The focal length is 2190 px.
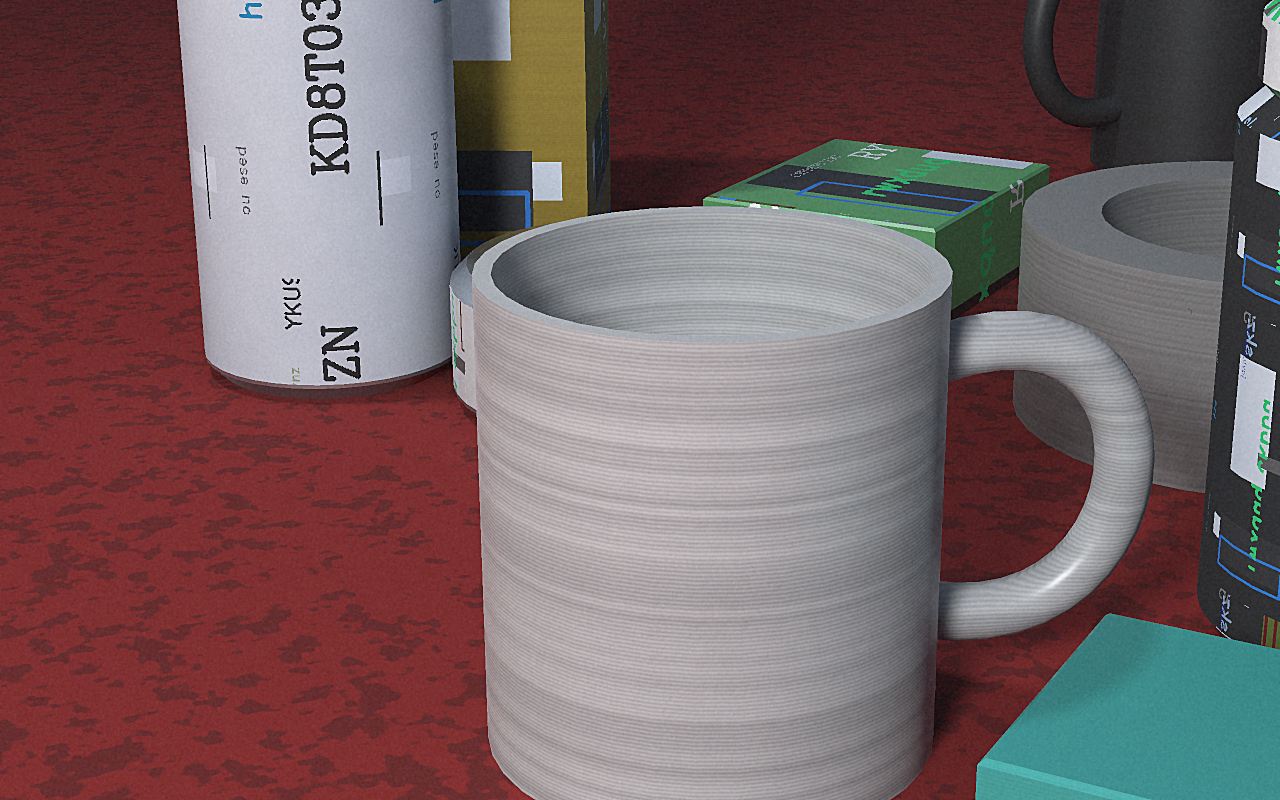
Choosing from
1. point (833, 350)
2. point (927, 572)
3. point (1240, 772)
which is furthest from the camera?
point (927, 572)

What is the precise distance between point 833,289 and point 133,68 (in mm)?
621

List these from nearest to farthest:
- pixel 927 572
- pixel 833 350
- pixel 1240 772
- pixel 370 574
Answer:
pixel 1240 772
pixel 833 350
pixel 927 572
pixel 370 574

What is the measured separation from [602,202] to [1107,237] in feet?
0.648

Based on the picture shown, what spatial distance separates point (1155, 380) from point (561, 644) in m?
0.188

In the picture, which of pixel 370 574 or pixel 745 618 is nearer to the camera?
pixel 745 618

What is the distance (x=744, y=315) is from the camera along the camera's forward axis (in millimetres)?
391

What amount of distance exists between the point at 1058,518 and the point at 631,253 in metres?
0.131

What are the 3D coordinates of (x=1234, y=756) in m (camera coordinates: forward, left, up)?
(0.302, -0.082, -0.049)

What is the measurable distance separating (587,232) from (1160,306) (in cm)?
15.1

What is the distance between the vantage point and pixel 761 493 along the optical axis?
0.324 meters

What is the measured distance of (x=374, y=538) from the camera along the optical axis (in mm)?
458

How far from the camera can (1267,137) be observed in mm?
367

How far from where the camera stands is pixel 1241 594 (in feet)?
1.283

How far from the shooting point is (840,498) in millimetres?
329

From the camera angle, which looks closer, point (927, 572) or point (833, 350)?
point (833, 350)

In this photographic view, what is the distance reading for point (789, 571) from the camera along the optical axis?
329mm

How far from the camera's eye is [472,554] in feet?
1.475

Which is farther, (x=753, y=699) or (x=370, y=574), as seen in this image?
(x=370, y=574)

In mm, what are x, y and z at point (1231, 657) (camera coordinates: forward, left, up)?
(331, -89, -39)

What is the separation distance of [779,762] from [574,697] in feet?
0.110

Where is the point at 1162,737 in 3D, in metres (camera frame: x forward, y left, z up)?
(0.307, -0.073, -0.047)

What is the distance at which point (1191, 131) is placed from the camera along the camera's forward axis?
2.381ft
